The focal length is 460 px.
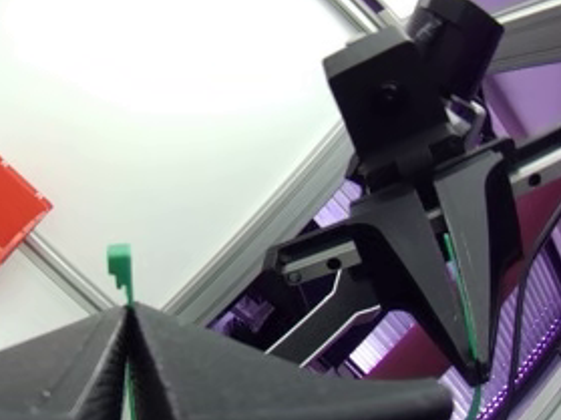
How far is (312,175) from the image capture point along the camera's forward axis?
0.843 m

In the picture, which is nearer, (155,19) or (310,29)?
(155,19)

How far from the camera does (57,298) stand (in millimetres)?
708

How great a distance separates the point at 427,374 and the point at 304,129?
1920mm

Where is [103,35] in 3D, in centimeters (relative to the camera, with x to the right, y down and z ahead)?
(-30.7, -32.3, 74.1)

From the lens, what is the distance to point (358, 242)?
0.188 meters

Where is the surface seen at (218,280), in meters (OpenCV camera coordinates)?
(-0.112, 0.129, 0.827)

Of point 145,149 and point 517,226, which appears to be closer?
point 517,226

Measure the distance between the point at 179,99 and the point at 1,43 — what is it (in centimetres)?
36.3

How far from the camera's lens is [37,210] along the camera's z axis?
2.114 ft

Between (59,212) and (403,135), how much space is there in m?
0.732

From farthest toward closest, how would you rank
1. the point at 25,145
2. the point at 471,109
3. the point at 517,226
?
the point at 25,145, the point at 471,109, the point at 517,226

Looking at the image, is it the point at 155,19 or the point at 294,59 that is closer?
the point at 155,19

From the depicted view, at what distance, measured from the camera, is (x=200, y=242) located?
84.0cm

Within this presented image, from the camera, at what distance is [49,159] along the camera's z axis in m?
0.749

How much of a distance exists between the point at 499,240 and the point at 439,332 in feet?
0.201

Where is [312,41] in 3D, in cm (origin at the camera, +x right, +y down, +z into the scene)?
(7.6, -31.7, 83.9)

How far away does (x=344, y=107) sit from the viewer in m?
0.191

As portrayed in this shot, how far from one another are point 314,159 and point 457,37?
0.619 meters

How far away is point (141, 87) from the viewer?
2.535 feet

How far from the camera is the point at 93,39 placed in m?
0.738

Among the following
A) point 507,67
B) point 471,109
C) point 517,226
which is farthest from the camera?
point 507,67

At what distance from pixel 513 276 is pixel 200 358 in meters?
2.667
